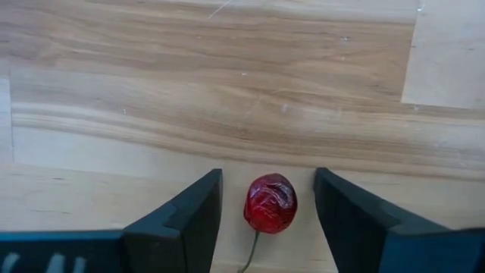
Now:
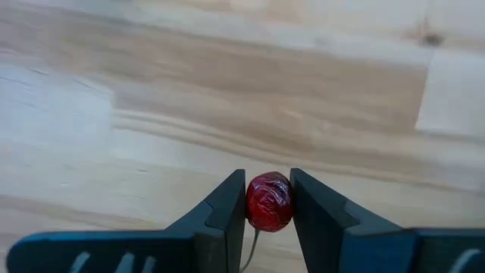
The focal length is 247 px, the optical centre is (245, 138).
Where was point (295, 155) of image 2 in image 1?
[254, 139]
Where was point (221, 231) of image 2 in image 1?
on the gripper
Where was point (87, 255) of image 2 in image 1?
on the gripper
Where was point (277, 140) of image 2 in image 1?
[229, 120]
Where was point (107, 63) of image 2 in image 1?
out of view
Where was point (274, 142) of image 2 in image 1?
[225, 123]
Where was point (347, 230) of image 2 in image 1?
on the gripper
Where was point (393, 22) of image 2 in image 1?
out of view
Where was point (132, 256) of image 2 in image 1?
on the gripper
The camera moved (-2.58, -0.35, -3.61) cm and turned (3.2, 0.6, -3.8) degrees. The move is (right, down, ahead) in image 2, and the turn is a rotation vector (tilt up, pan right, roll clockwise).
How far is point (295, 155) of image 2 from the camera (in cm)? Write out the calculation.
In image 1: (254, 139)
Lens distortion: small
Corrected for the turn = (254, 139) rotated by (-3.2, -0.6, 3.8) degrees = (251, 153)
Parallax in x = 251 - 295 = -44 px
Pixels from centre = 251 - 245 = 6 px
Depth = (focal length × move right - pixels from centre × move ahead) / parallax = (247 × (-2.58) - 6 × (-3.61)) / (-44) = (-637.26 - (-21.66)) / (-44) = -615.6 / (-44) = 14.0 cm
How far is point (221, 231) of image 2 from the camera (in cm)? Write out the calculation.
In image 1: it moves with the camera, so can't triangulate
Depth ≈ 5.7 cm
